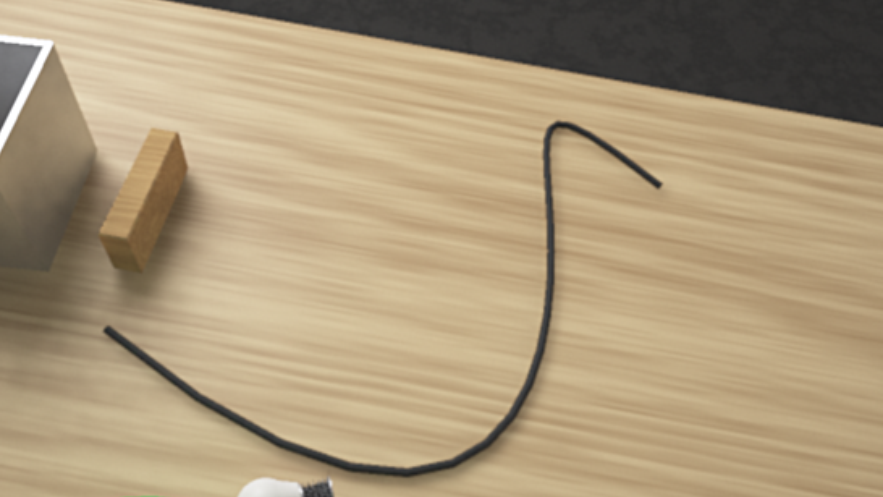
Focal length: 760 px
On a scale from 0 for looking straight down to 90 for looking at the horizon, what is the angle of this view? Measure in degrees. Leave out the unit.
37
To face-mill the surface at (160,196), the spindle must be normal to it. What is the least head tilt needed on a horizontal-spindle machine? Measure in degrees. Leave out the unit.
0
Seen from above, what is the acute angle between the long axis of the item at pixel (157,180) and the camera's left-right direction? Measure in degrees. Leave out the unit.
81
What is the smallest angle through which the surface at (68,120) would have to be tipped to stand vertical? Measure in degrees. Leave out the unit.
0
